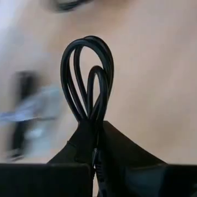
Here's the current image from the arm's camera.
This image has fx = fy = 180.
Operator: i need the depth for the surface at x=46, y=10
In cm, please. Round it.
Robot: The z-distance from the camera to the surface at x=46, y=10 is 28 cm.
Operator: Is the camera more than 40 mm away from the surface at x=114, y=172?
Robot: yes
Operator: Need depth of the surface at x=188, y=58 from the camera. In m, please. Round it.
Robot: The camera sees the surface at x=188, y=58 at a depth of 0.22 m.
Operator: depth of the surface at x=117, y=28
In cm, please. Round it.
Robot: The z-distance from the camera to the surface at x=117, y=28 is 25 cm.
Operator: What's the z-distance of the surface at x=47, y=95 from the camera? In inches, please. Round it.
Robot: From the lens, the surface at x=47, y=95 is about 11 in away.
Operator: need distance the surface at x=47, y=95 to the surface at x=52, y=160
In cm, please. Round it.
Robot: As the crow flies, the surface at x=47, y=95 to the surface at x=52, y=160 is 22 cm.
